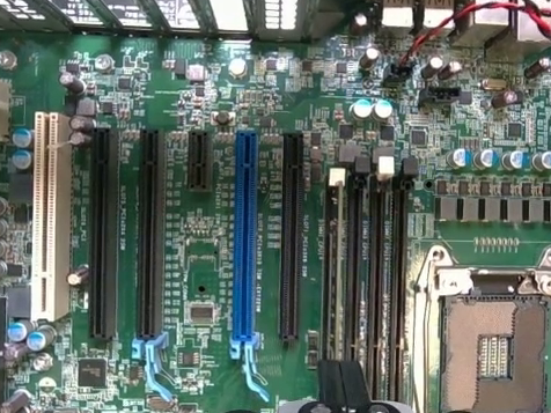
* **nearer the camera, the surface at column 267, row 4 or the surface at column 515, row 110:** the surface at column 267, row 4
* **distance the surface at column 461, row 128 to the surface at column 52, row 10:** 7.2 inches
* **the surface at column 17, row 241 camera depth:** 8.2 inches
* **d(the surface at column 267, row 4, the surface at column 254, row 382):** 6.0 inches
